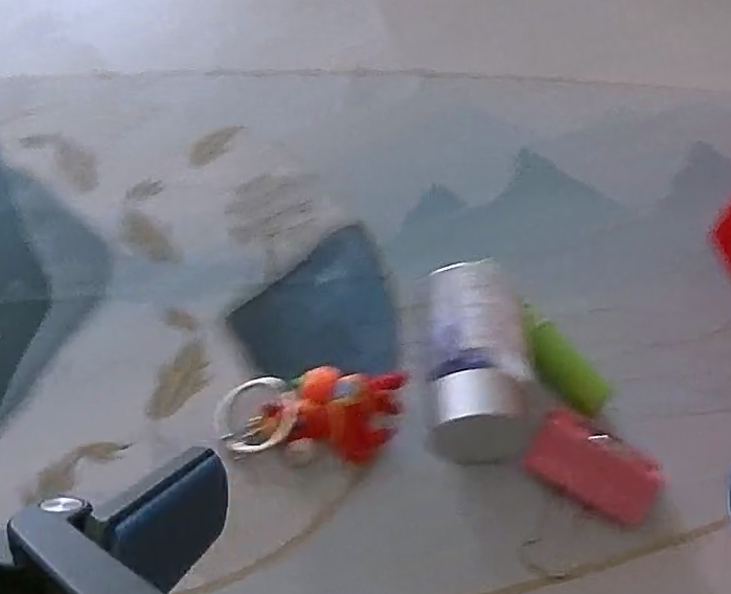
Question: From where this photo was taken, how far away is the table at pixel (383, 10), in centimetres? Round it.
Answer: About 47 centimeters

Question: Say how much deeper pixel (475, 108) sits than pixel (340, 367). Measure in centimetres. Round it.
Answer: About 12 centimeters

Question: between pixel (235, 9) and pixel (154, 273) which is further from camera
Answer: Pixel (235, 9)

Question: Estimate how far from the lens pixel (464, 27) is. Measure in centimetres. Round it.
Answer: About 48 centimeters

